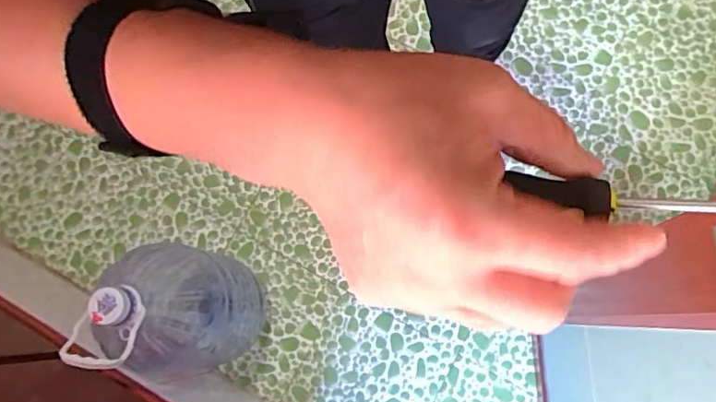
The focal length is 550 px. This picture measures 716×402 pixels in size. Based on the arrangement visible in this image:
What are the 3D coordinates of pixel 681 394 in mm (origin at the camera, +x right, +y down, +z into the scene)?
(271, 162, 433)

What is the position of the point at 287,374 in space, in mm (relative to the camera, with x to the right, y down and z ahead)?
(-150, 377, 1199)

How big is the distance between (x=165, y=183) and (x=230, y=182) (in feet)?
0.495

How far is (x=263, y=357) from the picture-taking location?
1.220 meters

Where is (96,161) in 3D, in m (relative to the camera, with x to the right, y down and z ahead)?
(-0.585, -0.087, 1.306)

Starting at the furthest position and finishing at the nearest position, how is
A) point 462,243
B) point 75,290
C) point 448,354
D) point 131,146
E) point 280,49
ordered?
point 75,290 → point 448,354 → point 131,146 → point 280,49 → point 462,243

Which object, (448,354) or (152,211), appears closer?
(448,354)

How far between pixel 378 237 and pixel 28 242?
1.276m

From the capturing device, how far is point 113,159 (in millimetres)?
1304

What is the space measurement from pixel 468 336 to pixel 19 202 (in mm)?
1034

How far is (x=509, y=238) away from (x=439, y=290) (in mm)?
36

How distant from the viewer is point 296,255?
1257 mm

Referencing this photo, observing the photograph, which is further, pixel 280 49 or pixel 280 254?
pixel 280 254

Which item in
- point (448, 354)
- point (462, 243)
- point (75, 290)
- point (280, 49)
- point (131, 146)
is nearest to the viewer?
point (462, 243)

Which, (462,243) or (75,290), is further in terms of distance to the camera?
(75,290)

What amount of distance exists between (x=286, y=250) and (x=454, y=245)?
3.625 feet

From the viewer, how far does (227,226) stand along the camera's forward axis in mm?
1295

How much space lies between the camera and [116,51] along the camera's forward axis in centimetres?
24.5

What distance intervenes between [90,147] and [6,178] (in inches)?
6.99

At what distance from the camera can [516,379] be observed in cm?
112.7

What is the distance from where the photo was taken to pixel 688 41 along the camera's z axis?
121.6 cm

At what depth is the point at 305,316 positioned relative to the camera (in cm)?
122.5

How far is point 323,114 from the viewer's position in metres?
0.208
